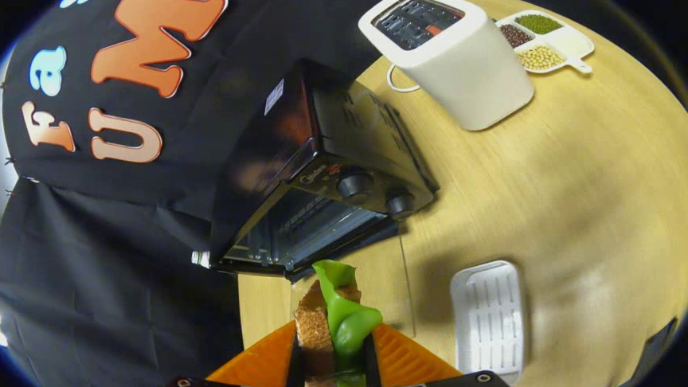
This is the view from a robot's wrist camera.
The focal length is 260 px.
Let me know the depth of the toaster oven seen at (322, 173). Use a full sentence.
In this image, the depth of the toaster oven seen at (322, 173) is roughly 23.0 centimeters.

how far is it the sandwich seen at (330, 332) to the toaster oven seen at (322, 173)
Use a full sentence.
The distance from the sandwich seen at (330, 332) to the toaster oven seen at (322, 173) is 15.7 centimeters.

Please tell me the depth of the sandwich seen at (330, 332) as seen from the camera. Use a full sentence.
The camera sees the sandwich seen at (330, 332) at a depth of 10.8 centimeters.

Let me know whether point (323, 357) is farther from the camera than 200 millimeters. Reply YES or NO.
NO

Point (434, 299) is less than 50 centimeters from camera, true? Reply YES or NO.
YES

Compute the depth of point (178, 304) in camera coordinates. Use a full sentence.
The camera is separated from point (178, 304) by 85.1 centimeters.

